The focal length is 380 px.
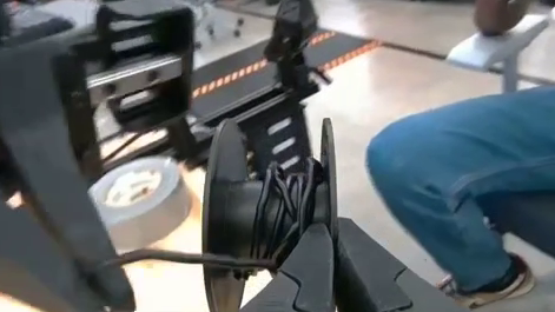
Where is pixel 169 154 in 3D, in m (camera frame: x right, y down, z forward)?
(-0.178, -0.001, 0.643)

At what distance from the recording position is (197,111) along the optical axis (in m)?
2.48

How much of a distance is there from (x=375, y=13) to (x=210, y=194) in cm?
357.0

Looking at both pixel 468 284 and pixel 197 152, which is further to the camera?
pixel 468 284

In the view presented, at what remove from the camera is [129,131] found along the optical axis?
0.18 m

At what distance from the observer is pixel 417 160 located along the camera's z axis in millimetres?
631

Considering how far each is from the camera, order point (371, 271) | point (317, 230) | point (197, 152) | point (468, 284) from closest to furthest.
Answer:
point (371, 271) < point (317, 230) < point (197, 152) < point (468, 284)

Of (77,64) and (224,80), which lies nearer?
(77,64)

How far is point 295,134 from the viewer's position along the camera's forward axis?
0.74 m

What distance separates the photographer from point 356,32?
3.05m

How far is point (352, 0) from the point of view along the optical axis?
3.81 metres

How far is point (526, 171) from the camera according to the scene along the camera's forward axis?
0.64 meters

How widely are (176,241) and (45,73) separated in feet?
1.33

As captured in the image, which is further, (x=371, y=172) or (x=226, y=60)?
(x=226, y=60)

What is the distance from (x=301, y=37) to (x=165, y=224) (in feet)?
1.26

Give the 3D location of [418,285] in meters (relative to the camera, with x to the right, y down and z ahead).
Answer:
(0.025, 0.023, 0.065)

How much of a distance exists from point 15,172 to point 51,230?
0.065ft

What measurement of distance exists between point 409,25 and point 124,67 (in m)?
3.18

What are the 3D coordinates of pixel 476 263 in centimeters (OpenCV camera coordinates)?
(41.3, 22.2, 75.7)

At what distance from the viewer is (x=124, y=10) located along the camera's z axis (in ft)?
0.47

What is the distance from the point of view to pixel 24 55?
0.371 feet

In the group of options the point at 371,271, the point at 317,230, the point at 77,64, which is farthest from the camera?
the point at 77,64

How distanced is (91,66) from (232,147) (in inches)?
2.46
